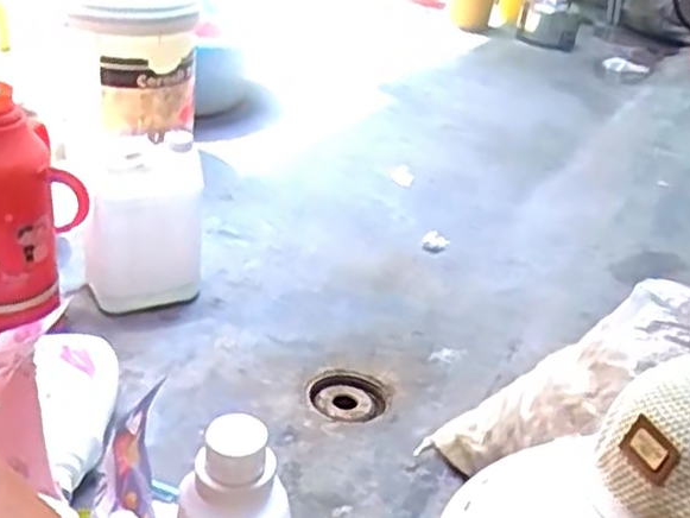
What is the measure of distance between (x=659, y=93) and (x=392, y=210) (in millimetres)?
1272

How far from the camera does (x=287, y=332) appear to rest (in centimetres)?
131.1

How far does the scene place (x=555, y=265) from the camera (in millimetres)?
1474

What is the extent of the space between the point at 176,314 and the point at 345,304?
269 millimetres

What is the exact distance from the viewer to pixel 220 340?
1291mm

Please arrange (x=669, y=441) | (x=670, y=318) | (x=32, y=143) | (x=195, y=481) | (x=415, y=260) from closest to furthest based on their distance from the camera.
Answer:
(x=669, y=441)
(x=195, y=481)
(x=670, y=318)
(x=32, y=143)
(x=415, y=260)

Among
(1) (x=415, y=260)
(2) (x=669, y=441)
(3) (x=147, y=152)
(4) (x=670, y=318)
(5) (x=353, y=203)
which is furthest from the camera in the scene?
(5) (x=353, y=203)

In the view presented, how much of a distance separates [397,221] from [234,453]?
1.12m

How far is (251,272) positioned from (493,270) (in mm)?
442

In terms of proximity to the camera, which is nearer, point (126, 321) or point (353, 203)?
point (126, 321)

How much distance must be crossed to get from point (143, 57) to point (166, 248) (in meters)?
0.42

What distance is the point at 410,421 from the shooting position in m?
1.12

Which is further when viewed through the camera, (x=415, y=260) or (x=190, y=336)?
(x=415, y=260)

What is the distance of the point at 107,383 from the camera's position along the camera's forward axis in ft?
3.53

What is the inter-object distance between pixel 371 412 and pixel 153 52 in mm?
779

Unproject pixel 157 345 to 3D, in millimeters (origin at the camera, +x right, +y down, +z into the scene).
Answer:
(-277, 127, 1244)

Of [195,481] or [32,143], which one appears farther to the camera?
[32,143]

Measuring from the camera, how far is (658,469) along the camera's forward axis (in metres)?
0.51

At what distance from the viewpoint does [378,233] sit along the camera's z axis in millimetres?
1667

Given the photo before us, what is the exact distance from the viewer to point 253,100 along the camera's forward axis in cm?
168.9

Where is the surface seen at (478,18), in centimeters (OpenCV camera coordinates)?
(42.0, -76.0, 261.8)

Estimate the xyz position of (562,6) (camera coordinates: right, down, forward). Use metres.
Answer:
(0.683, -0.793, 2.591)

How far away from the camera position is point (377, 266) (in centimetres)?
152.4
